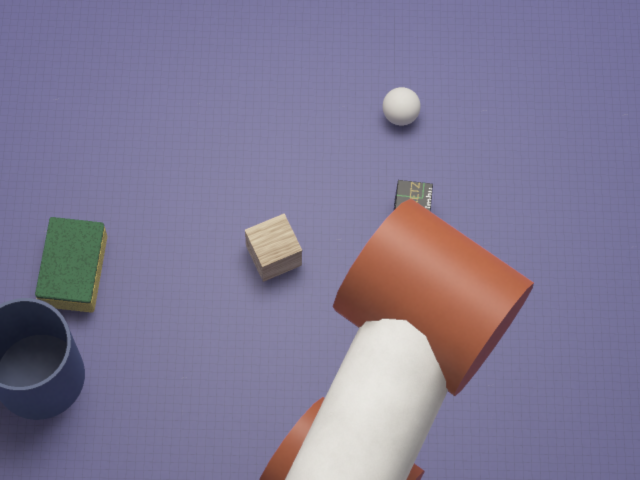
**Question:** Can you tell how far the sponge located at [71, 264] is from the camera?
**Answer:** Close to 1.46 m.

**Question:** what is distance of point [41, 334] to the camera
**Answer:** I'd estimate 1.47 m.

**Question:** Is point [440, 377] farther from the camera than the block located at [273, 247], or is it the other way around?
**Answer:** The block located at [273, 247] is more distant.

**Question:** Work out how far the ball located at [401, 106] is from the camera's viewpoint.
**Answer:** I'd say 1.53 m.

